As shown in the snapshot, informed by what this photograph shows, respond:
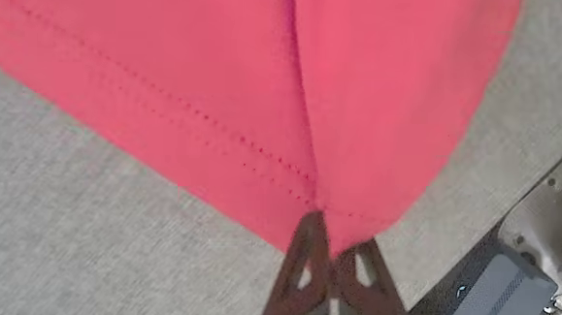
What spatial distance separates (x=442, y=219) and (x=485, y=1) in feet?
0.28

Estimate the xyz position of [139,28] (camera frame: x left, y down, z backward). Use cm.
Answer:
(4.0, -3.6, -14.1)

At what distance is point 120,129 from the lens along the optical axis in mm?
149

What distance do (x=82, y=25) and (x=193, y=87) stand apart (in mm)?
34

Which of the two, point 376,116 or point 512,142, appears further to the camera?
point 512,142

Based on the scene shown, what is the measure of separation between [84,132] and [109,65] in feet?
0.07

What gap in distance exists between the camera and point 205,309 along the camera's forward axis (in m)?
0.18

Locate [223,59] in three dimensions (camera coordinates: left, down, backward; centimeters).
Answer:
(1.6, -2.8, -14.1)

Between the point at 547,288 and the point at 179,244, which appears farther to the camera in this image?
the point at 547,288

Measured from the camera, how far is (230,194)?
154 mm

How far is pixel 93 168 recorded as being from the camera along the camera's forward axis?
0.15 metres

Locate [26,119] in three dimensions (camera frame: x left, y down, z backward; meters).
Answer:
(0.073, -0.011, -0.145)

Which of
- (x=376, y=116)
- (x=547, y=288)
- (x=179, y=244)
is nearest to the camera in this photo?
(x=376, y=116)

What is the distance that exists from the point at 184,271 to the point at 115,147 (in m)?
0.05

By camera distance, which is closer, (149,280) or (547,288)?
(149,280)

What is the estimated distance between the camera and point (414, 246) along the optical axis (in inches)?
7.45

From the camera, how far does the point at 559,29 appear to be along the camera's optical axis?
170 mm

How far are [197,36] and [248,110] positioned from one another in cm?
2.5

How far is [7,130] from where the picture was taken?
14.5 cm

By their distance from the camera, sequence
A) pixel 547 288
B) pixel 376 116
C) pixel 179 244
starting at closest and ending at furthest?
1. pixel 376 116
2. pixel 179 244
3. pixel 547 288

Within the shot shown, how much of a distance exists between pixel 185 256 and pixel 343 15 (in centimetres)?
9.6

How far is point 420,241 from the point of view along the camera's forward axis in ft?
0.62

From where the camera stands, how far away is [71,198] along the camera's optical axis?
6.06 inches
